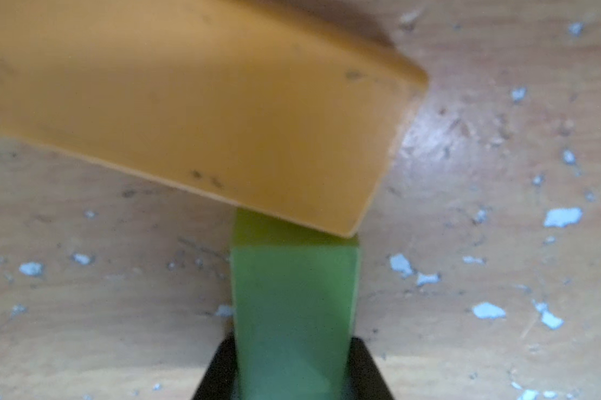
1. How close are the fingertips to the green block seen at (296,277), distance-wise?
3.8 cm
